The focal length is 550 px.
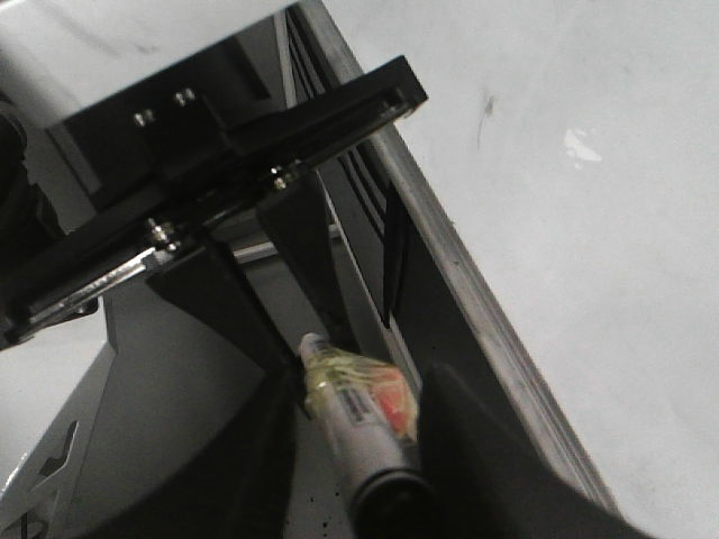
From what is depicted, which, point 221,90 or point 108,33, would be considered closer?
point 108,33

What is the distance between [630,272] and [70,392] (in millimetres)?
358

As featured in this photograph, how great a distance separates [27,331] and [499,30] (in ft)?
0.914

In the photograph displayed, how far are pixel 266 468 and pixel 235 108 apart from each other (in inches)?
4.33

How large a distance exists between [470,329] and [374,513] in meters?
0.207

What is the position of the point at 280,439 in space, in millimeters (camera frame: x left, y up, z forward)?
(14, -30, 92)

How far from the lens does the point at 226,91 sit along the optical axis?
16.0 centimetres

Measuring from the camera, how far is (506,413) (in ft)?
0.906

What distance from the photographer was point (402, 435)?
139 millimetres

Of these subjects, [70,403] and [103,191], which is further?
[70,403]

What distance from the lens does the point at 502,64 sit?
0.311m

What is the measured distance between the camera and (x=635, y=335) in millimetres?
234

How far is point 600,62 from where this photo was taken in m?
0.267

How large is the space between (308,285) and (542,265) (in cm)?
14.3

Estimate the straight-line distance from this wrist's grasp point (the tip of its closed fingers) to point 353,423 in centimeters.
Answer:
0.7

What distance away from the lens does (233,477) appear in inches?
2.87

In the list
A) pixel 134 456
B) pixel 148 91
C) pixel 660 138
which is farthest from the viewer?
pixel 134 456

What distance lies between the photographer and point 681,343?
0.726 feet

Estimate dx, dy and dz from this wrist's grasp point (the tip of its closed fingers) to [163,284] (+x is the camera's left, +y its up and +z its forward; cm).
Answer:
(5.9, 2.4, 4.4)

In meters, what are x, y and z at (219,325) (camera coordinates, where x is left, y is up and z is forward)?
(0.044, -0.020, 0.167)

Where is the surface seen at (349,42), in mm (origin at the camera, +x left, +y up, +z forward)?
(11, 163, 418)

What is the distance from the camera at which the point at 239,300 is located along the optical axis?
16.7 cm

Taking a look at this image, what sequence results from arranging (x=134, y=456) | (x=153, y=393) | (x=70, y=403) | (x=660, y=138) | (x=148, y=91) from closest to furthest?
(x=148, y=91)
(x=660, y=138)
(x=70, y=403)
(x=134, y=456)
(x=153, y=393)

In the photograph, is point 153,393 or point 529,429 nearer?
point 529,429

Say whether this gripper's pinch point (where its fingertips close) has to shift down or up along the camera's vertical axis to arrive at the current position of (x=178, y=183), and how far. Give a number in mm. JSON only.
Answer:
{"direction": "up", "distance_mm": 52}

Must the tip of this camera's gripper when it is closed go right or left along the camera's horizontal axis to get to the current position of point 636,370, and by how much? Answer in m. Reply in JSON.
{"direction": "right", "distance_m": 0.113}

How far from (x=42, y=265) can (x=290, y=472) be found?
106 millimetres
